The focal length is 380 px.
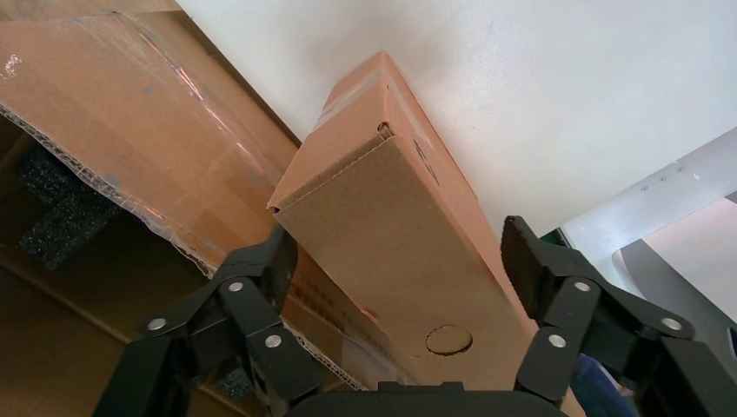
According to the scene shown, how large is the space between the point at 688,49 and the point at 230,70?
385 mm

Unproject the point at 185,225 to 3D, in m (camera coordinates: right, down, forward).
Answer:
(-0.092, 0.006, 0.189)

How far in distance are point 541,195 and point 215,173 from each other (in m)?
0.314

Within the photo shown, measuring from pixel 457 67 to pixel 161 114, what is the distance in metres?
0.224

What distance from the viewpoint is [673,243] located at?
0.778 m

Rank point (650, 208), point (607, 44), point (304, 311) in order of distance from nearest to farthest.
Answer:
point (304, 311) → point (607, 44) → point (650, 208)

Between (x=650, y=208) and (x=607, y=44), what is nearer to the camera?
(x=607, y=44)

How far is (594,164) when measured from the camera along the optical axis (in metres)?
0.373

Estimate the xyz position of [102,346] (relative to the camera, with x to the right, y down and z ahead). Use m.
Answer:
(-0.293, 0.146, 0.410)

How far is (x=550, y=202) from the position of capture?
39.6 centimetres

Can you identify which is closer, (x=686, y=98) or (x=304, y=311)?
(x=304, y=311)

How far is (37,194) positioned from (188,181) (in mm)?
227

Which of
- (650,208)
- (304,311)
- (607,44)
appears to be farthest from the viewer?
(650,208)

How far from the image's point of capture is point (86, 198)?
0.337 m

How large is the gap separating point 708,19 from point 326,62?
1.012ft

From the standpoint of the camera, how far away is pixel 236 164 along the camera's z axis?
254 millimetres

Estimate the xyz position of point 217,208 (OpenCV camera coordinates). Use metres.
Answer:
(-0.087, -0.002, 0.216)

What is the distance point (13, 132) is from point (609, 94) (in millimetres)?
510

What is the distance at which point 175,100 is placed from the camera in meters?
0.236

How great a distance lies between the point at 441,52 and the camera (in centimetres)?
30.4

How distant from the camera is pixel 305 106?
328mm

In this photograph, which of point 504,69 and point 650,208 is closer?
point 504,69

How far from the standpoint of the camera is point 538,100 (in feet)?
1.088
